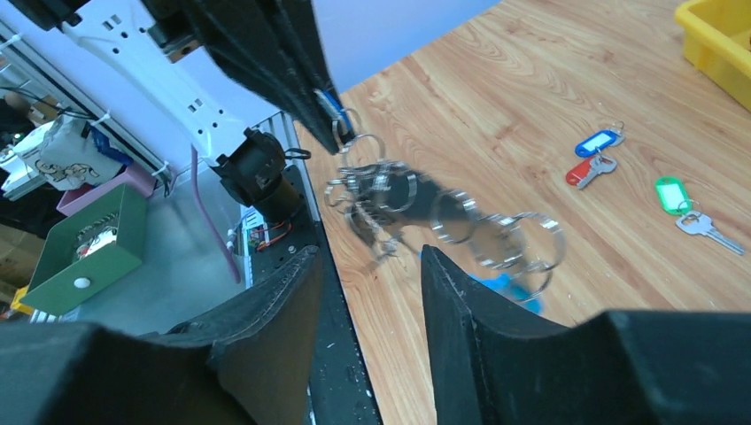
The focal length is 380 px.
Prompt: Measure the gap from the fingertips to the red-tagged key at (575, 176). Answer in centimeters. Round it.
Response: 37 centimeters

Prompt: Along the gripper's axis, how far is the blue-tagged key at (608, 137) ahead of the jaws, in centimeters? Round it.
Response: 27 centimeters

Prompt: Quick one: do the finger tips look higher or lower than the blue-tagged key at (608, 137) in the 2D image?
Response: Lower

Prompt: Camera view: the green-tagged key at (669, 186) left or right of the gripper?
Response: Right

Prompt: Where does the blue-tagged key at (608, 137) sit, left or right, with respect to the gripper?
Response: Right

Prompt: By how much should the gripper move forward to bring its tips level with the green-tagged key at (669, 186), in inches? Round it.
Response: 7 inches

